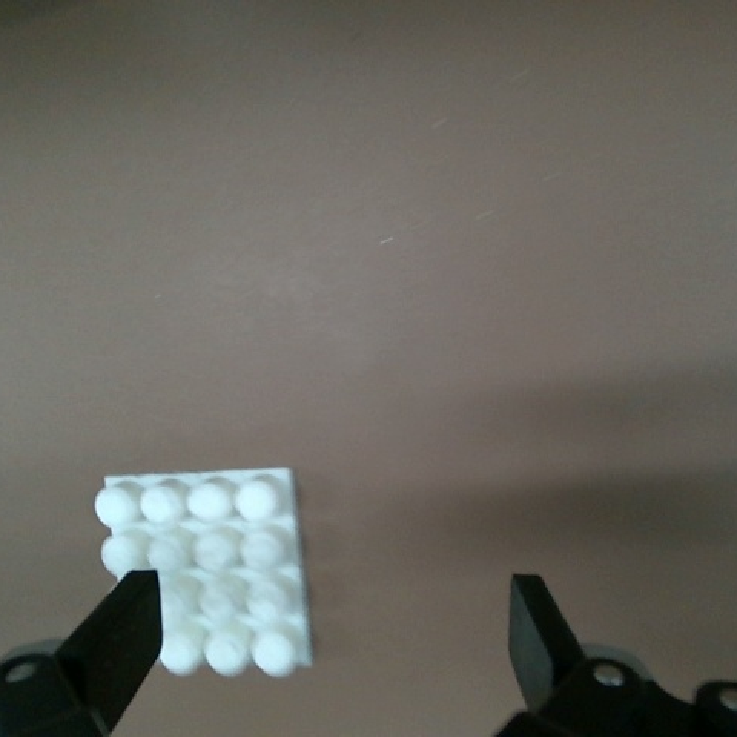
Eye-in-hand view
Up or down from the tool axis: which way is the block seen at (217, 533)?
down
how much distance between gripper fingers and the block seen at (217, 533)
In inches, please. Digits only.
8.8
